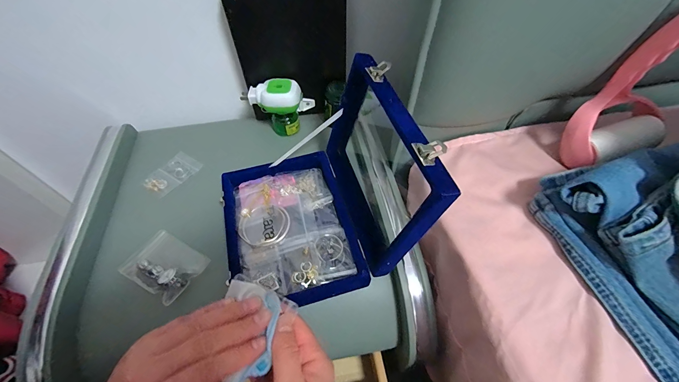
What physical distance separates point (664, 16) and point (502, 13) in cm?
13.2

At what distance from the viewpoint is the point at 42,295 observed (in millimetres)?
332

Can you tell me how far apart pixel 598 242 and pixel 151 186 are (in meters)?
0.54

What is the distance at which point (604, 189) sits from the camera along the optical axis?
23.5cm

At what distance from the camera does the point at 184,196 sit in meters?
0.44

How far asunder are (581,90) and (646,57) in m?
0.07

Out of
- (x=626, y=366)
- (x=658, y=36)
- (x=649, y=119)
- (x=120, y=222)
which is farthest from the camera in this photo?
(x=120, y=222)

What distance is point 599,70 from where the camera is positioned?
30.6cm

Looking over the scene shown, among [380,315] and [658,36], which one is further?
[380,315]

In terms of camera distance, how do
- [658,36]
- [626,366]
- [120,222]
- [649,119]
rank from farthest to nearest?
[120,222] > [649,119] > [658,36] > [626,366]

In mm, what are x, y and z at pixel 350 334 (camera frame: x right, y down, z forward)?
(16, 199, 405)

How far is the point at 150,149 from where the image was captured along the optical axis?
19.33 inches

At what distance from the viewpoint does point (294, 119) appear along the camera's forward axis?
0.49 meters

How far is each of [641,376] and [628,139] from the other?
0.743 ft

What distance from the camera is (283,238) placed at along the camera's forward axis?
370 mm

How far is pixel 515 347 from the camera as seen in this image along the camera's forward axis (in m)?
0.24

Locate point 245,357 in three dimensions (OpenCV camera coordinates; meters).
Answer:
(-0.071, 0.127, 0.223)

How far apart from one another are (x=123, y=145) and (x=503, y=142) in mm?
570

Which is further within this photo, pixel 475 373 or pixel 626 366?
pixel 475 373

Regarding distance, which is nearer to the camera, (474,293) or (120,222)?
(474,293)

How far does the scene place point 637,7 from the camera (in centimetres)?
26.1

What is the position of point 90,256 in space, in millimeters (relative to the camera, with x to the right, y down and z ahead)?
(-321, 85, 380)
